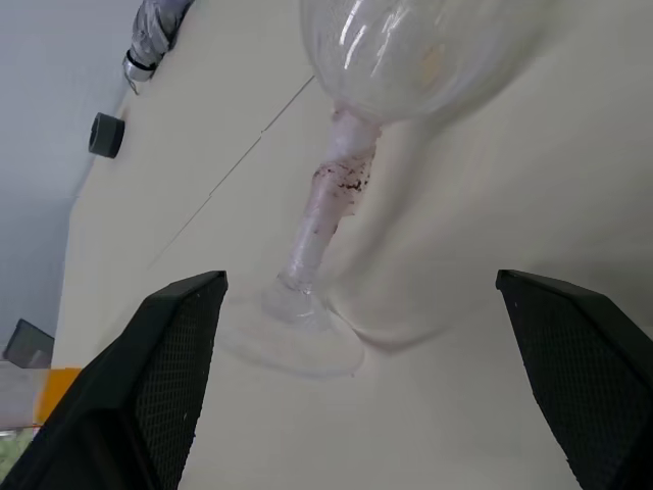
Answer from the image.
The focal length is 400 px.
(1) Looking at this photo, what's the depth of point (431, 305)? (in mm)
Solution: roughly 145 mm
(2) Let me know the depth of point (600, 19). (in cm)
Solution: roughly 11.8 cm
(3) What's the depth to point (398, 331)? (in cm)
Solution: roughly 15.6 cm
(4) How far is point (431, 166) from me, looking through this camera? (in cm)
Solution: roughly 15.6 cm
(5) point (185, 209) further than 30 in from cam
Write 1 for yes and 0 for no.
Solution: 0
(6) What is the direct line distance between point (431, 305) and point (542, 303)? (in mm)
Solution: roughly 63 mm
